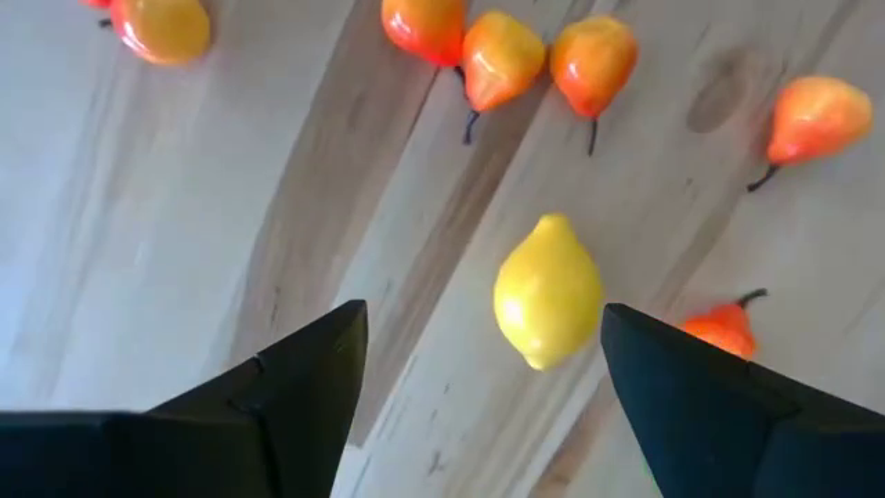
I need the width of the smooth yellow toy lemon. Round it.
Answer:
0.05 metres
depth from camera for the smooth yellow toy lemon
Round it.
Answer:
0.17 metres
